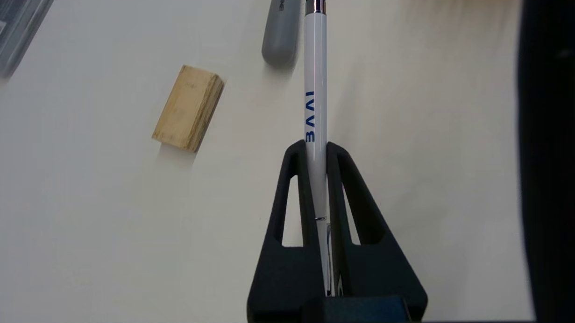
Tell me the distance from the camera to the surface at 111,101.
=> From the lens, the surface at 111,101 is about 25.6cm away.
Locate a pen with one point.
=> 315,77
how far between the surface at 461,137 and the surface at 423,283
=> Straight-line distance, the surface at 461,137 to the surface at 423,283: 10.1cm.
